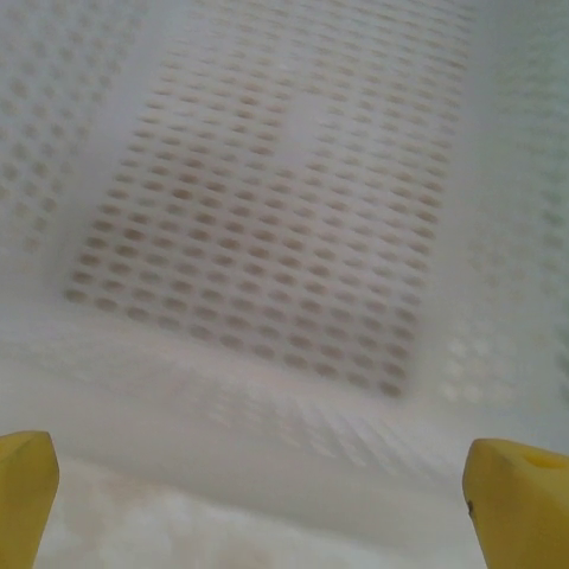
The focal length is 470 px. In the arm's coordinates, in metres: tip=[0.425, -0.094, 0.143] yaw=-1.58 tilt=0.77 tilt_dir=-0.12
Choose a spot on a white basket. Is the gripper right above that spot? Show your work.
White basket: pixel (280, 249)
Spot straight below the gripper: (251, 454)
Error right in the image ≈ 0.022 m
Error up in the image ≈ 0.096 m
Image right, in the arm's axes = (cos(yaw), sin(yaw)) = (cos(-1.58), sin(-1.58)) = (-0.009, -1.000)
Image up, in the arm's axes = (-sin(yaw), cos(yaw)) = (1.000, -0.009)
Move = error right × image right + error up × image up = 0.022 × (-0.009, -1.000) + 0.096 × (1.000, -0.009) = (0.096, -0.023) m
Target = tip + move = (0.425, -0.094) + (0.096, -0.023) = (0.521, -0.117) m
Length of the move = √(0.096² + (-0.023)²) = 0.099 m
Lined up (within 0.02 m)? 0.099 ≥ 0.02, so no
